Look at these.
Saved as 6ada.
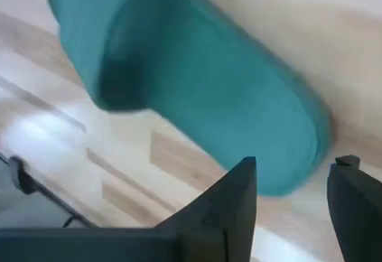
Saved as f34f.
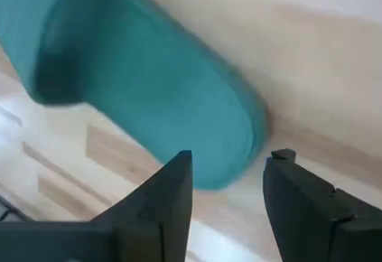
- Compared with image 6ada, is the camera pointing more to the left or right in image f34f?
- Right.
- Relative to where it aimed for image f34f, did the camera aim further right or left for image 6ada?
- Left.
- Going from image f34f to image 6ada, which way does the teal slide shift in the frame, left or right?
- Right.
